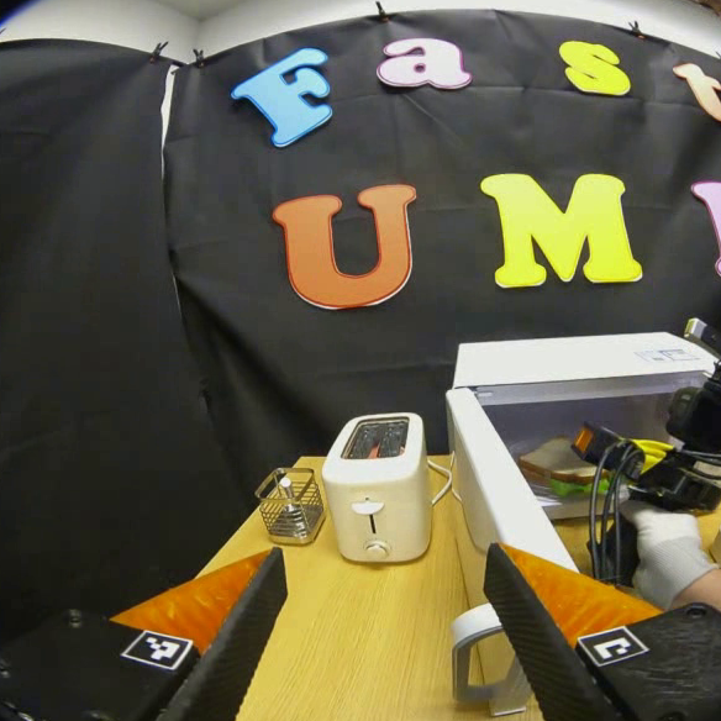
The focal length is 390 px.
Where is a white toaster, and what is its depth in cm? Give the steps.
Location: (377, 472)
Edges: (325, 494), (428, 484)
Apparent size = √((428 - 325)² + (494 - 484)²) = 103 px
Physical size ≈ 12.5 cm
Distance from the camera = focal length · physical size / apparent size = 390 · 12.5 / 103 = 47.3 cm
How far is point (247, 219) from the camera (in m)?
0.77
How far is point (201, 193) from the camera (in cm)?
74.8
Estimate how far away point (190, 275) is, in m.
0.80
